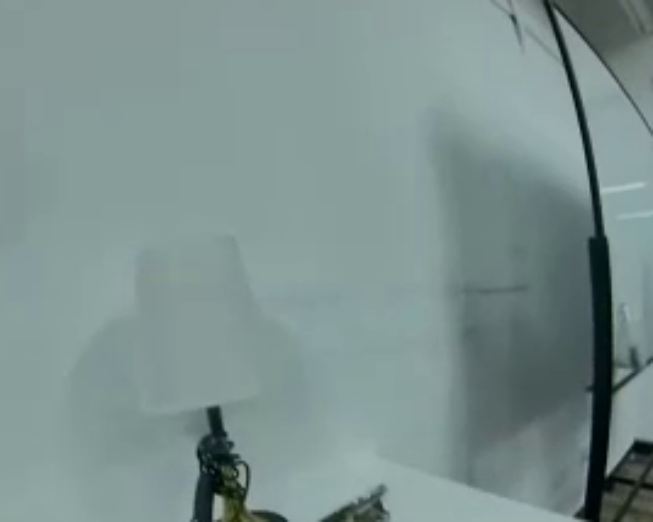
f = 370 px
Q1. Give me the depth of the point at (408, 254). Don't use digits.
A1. seven hundred seventy-five millimetres

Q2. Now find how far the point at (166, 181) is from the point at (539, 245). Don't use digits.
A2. one thousand ninety-eight millimetres

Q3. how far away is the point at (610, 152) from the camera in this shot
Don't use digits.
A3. eight hundred four millimetres

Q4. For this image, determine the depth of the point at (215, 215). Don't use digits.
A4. five hundred sixty-seven millimetres

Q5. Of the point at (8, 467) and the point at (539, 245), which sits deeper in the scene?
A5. the point at (539, 245)

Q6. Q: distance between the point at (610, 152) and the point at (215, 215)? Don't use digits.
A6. nine hundred millimetres

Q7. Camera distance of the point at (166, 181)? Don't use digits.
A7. five hundred thirty-nine millimetres

